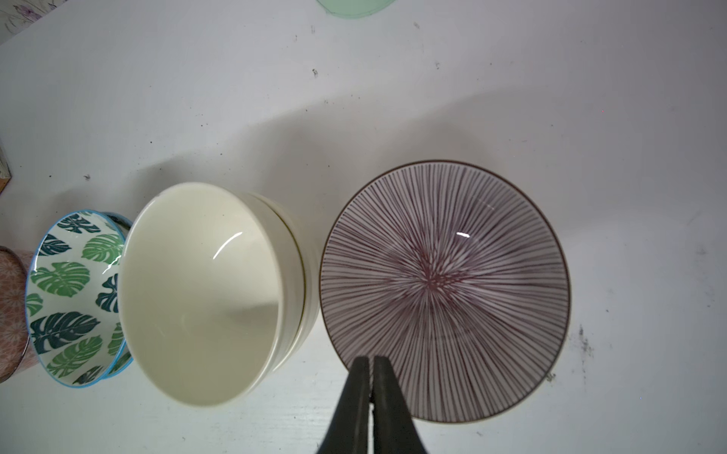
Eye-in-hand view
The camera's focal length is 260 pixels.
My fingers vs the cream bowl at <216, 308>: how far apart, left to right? For the cream bowl at <216, 308>: 0.109 m left.
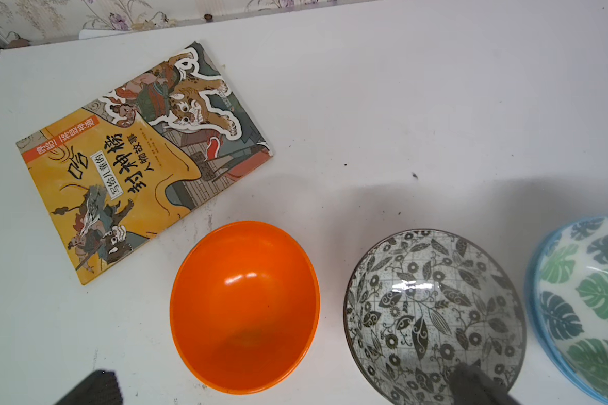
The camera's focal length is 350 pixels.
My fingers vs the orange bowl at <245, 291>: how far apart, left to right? For the orange bowl at <245, 291>: 0.035 m left.
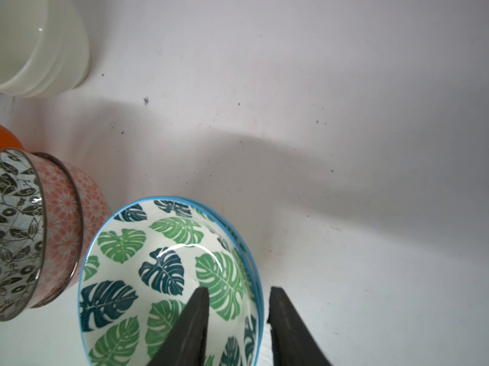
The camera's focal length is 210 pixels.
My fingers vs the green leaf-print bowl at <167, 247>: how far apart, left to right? For the green leaf-print bowl at <167, 247>: 0.056 m left.
